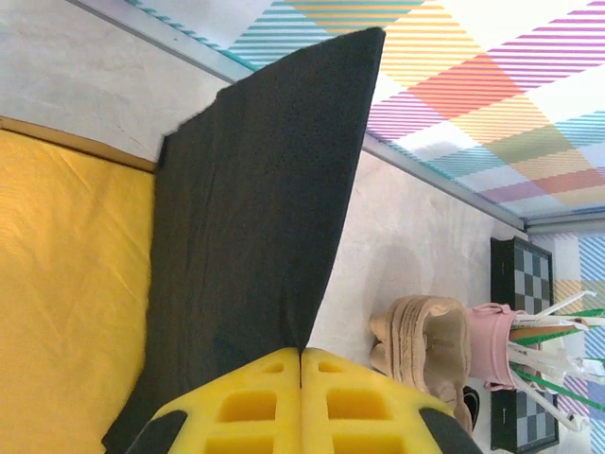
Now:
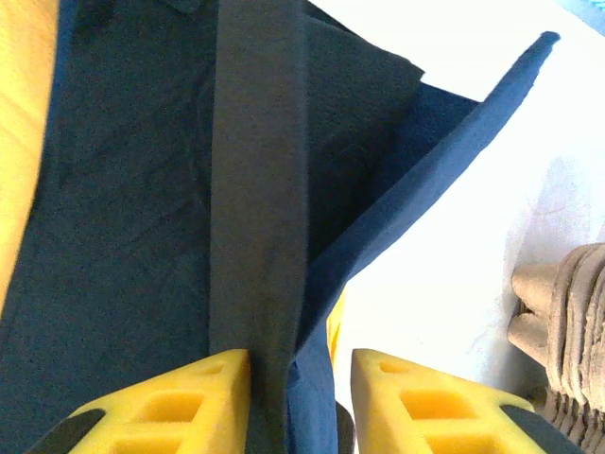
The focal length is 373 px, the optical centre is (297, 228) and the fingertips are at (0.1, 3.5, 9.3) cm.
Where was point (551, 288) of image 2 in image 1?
[385, 322]
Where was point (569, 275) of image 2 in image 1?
[392, 313]
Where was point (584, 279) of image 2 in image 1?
[398, 314]
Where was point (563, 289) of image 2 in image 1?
[390, 322]
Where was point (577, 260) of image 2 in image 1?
[396, 304]
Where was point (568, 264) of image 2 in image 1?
[392, 307]
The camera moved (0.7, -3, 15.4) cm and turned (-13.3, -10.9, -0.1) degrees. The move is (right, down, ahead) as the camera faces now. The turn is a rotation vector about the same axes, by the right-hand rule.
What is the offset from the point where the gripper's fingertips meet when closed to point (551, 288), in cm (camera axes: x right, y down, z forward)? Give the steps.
Match in image 1: (385, 322)
Lens distortion: small
Without the rotation = (385, 322) rotated by (13.3, 10.9, 0.1) degrees = (460, 237)
Disparity in x = 460 - 551 = -91 px
Pixels from centre = 460 - 297 = 163 px
Depth = (focal length * move right - pixels from centre * move ahead) / disparity = (373 * 0.7 - 163 * 15.4) / (-91) = (261.1 - 2510.2) / (-91) = -2249.1 / (-91) = 24.7 cm
Right of the camera: about 17.1 cm
Down from the camera: about 4.0 cm
From the fingertips = (right, down, depth) - fingertips = (17.1, 4.0, 24.7) - (0.1, 3.5, 9.3) = (17.0, 0.5, 15.4) cm
Between the fingers? no
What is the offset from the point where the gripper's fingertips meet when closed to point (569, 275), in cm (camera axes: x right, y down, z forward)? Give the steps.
Match in image 1: (392, 313)
Lens distortion: small
Without the rotation = (392, 313) rotated by (13.3, 10.9, 0.1) degrees = (469, 228)
Disparity in x = 469 - 569 = -100 px
Pixels from centre = 469 - 297 = 172 px
Depth = (focal length * move right - pixels from centre * move ahead) / disparity = (373 * 0.7 - 172 * 15.4) / (-100) = (261.1 - 2648.8) / (-100) = -2387.7 / (-100) = 23.9 cm
Right of the camera: about 17.7 cm
Down from the camera: about 3.1 cm
From the fingertips = (right, down, depth) - fingertips = (17.7, 3.1, 23.9) - (0.1, 3.5, 9.3) = (17.6, -0.4, 14.6) cm
Between the fingers? no
